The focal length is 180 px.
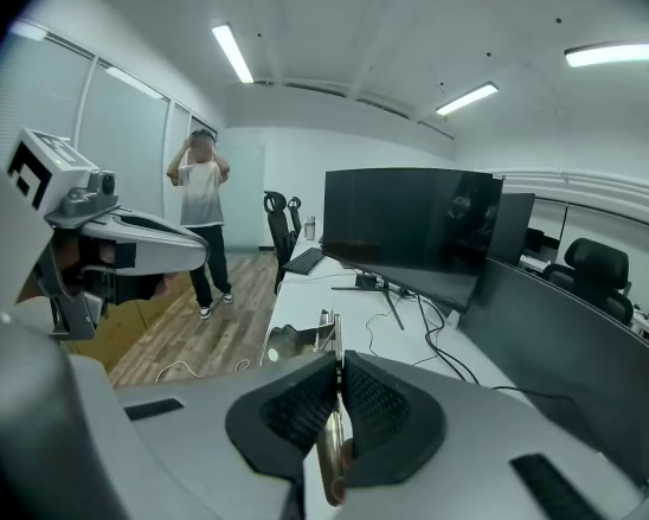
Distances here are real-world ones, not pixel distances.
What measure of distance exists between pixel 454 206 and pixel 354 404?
471 mm

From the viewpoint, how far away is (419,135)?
317.2cm

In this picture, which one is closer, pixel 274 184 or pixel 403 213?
pixel 403 213

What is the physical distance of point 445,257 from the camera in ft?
1.352

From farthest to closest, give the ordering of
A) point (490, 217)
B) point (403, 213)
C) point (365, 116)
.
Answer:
point (365, 116)
point (403, 213)
point (490, 217)

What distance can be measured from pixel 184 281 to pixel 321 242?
1.869m

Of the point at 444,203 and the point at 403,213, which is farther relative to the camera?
the point at 403,213

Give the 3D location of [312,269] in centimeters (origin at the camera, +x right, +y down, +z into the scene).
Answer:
(-6.4, 4.8, 91.8)

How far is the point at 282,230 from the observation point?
1.291m

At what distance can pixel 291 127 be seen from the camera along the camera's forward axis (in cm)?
303.4

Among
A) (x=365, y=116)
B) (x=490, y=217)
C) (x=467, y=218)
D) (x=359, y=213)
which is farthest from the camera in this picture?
(x=365, y=116)

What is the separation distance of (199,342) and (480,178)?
76.28 inches

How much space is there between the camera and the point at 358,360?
3.55 inches

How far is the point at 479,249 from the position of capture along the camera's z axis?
0.340 meters

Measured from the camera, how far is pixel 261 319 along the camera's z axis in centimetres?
169.6

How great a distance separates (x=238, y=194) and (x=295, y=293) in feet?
10.986

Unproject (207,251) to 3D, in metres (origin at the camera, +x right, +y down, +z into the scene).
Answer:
(-0.102, -0.008, 0.145)

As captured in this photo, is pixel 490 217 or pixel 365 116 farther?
pixel 365 116

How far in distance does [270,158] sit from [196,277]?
2663 millimetres

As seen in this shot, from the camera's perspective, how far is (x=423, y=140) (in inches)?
125.86

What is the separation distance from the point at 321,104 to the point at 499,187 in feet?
13.093

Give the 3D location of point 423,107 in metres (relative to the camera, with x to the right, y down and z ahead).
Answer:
(1.899, -3.142, 2.643)

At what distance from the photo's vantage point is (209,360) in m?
1.141
